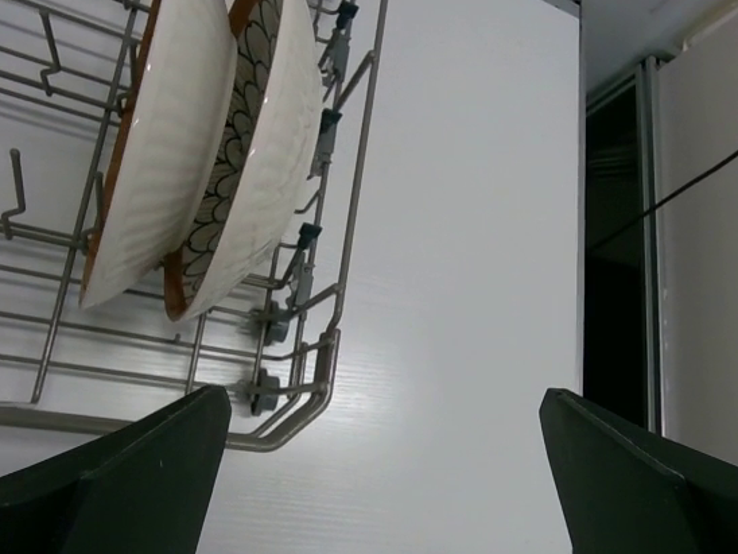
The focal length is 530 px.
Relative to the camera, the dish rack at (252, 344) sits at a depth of 40.5 cm.
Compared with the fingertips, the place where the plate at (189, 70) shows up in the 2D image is higher.
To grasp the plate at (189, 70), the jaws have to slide left.
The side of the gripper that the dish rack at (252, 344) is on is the left.
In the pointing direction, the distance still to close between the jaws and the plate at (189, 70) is 13.1 cm.
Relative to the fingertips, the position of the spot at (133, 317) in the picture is higher.
